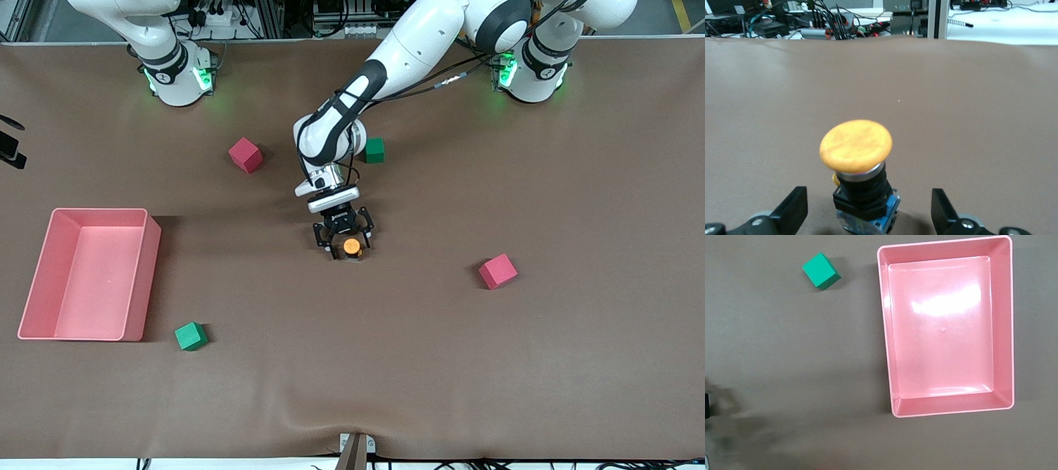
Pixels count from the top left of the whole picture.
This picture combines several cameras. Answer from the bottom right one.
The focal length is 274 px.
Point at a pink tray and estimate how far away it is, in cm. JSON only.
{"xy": [1002, 326], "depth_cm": 54.8}
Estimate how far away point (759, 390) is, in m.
0.64
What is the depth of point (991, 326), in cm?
59.7
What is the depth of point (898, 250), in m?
0.50
